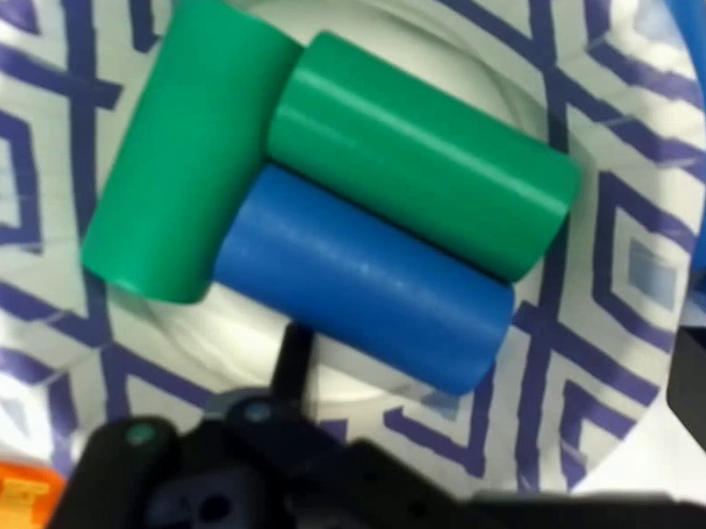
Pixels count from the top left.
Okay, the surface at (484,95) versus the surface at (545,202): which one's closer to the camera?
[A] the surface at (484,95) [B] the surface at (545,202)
[B]
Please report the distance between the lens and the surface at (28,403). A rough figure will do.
5 in
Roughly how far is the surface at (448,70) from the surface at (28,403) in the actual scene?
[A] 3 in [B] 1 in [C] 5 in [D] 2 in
[C]
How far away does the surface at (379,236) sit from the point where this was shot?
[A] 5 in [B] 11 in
[A]
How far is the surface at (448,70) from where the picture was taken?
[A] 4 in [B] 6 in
[B]
